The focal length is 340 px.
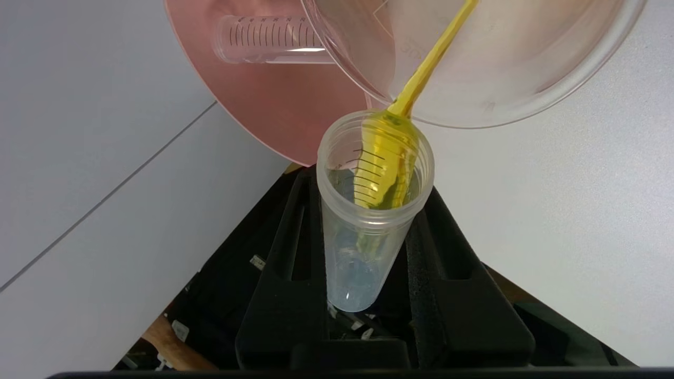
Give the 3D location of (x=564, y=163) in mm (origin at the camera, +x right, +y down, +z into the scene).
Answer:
(147, -15, 215)

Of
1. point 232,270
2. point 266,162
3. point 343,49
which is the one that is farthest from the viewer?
point 232,270

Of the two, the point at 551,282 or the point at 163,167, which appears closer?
the point at 551,282

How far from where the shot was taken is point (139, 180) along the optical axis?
0.370 metres

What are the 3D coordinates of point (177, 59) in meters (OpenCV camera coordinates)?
(-0.149, -0.121, 0.320)

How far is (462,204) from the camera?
30.9 cm

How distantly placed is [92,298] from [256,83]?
351 millimetres

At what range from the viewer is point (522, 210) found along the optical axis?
0.269 m

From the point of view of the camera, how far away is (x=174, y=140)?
0.384 meters

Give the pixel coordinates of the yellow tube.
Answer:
(372,210)

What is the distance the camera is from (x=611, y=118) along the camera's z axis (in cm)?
17.8

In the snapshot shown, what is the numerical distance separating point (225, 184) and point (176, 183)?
0.128 m

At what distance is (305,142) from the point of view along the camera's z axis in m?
0.257

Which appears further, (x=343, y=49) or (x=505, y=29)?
(x=505, y=29)

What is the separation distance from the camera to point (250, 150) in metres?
0.575

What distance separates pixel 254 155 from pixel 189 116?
0.213m

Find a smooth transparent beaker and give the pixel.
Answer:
(474, 63)

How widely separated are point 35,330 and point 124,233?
0.127m

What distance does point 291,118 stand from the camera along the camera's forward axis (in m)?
0.267
